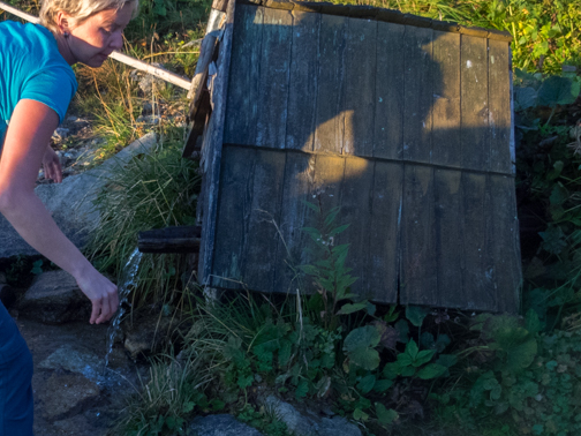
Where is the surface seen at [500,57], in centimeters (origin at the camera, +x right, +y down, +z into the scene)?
(91, -71, 393)

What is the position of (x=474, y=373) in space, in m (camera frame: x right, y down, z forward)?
(0.73, 0.63, 3.58)

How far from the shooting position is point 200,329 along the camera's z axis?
3.72m

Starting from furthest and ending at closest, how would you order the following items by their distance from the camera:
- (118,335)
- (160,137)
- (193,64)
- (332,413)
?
(193,64) > (160,137) > (118,335) > (332,413)

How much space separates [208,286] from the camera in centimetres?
353

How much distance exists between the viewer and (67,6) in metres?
2.60

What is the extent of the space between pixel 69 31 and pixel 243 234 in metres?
1.19

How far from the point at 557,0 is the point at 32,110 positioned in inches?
135

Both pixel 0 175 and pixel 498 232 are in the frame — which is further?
pixel 498 232

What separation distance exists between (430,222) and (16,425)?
72.3 inches

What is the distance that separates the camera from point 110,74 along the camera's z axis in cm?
628

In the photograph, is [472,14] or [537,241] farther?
[472,14]

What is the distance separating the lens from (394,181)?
3.66m

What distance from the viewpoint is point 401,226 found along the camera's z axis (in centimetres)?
360

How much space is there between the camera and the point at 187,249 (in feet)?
12.1

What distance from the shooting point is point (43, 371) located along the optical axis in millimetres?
3955

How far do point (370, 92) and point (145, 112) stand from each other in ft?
8.27

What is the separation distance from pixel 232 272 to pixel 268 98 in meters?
0.78

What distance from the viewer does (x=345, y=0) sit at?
19.7ft

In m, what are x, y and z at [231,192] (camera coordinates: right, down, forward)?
(-0.25, -0.11, 3.54)

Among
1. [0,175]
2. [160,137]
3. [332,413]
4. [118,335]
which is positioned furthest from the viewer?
[160,137]

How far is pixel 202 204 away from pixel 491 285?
4.14 ft
